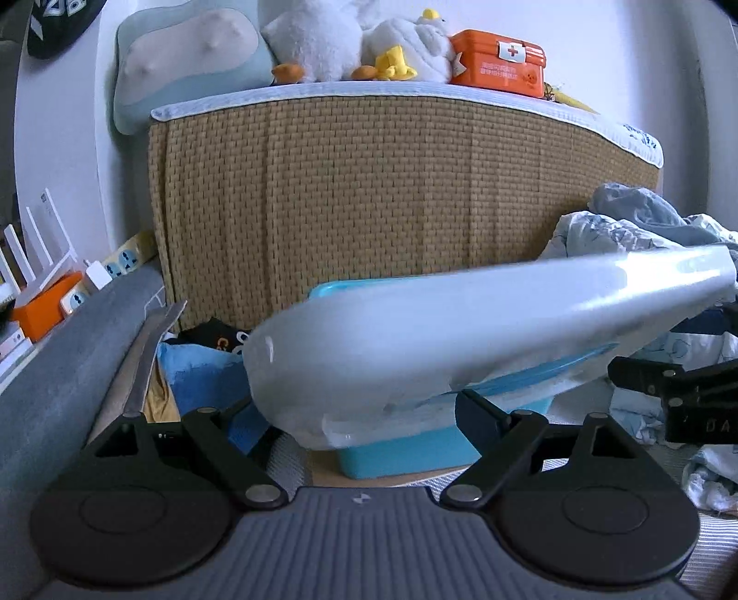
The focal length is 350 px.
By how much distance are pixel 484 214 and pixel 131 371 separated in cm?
56.4

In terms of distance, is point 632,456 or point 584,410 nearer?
point 632,456

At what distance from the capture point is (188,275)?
0.53 meters

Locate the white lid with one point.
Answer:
[461,332]

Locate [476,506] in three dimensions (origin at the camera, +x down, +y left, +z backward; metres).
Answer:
(0.038, -0.021, -0.055)

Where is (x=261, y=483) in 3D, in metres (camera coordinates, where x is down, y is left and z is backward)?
(0.036, 0.021, -0.062)

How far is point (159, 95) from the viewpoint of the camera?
0.41 m

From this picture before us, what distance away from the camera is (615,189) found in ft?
1.53

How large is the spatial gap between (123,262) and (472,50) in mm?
725

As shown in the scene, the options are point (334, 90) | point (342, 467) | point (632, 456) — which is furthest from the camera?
point (334, 90)

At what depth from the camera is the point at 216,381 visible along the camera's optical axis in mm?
381

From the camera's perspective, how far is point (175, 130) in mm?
416

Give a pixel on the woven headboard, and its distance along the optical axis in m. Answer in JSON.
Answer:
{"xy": [392, 194], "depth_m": 0.515}

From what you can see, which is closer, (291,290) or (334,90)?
(334,90)

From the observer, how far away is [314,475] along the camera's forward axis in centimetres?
33.0

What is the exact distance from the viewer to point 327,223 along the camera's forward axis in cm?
51.9

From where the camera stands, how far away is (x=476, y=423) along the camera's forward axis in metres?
0.11

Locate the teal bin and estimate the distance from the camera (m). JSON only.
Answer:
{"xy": [405, 450], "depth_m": 0.300}

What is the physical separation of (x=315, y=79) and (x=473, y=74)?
277 millimetres

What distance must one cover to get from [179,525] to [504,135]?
629 millimetres
